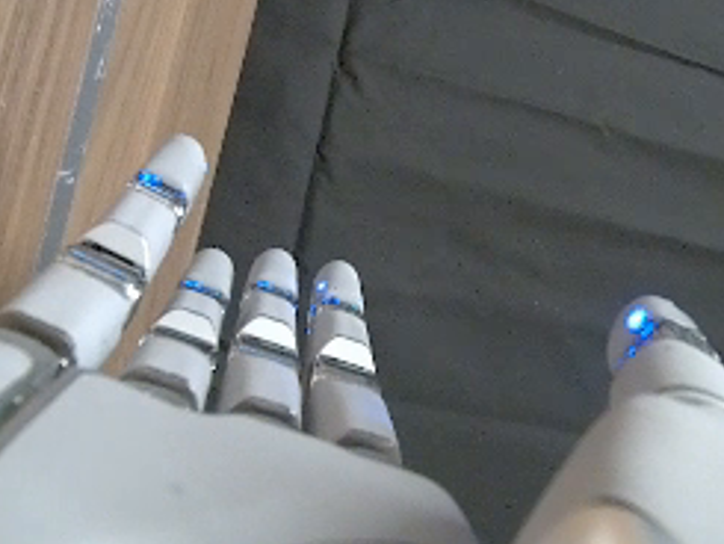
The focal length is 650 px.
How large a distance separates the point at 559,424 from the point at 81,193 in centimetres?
53.9

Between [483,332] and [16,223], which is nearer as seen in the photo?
[16,223]

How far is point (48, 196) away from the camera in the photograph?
23.5 cm

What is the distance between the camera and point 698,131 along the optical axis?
0.660 metres

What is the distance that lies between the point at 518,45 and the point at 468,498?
41.7 cm

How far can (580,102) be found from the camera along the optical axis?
642 millimetres

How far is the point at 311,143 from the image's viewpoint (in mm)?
595

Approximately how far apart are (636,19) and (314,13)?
327 millimetres

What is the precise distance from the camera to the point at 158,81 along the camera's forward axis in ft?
1.053

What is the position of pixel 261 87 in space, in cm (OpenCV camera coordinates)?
(-8.8, -15.2, 58.1)

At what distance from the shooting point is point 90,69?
242 mm

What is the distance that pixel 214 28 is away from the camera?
39.4 centimetres

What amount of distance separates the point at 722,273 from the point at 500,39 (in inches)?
12.81

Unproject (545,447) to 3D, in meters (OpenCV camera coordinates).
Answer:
(0.188, 0.165, 0.665)

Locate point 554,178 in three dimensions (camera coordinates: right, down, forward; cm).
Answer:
(19.3, -8.6, 64.3)

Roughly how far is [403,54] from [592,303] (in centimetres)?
29.7

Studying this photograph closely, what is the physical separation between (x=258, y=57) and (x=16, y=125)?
1.314 feet

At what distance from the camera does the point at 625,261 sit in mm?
660

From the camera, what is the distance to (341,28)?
0.595 meters
